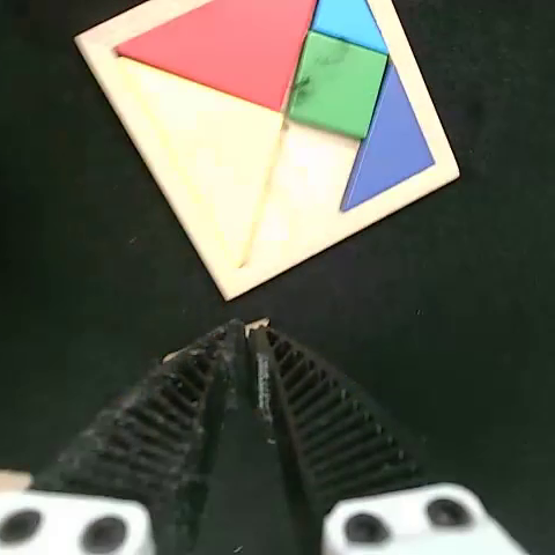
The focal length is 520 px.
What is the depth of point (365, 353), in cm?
26.0
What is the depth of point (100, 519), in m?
0.073
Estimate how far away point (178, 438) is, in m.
0.093
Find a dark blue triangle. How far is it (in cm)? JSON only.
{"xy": [387, 146], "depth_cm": 24.2}
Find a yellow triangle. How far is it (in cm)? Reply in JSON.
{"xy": [201, 162], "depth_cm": 22.6}
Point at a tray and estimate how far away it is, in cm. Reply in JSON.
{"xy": [428, 184], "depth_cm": 25.0}
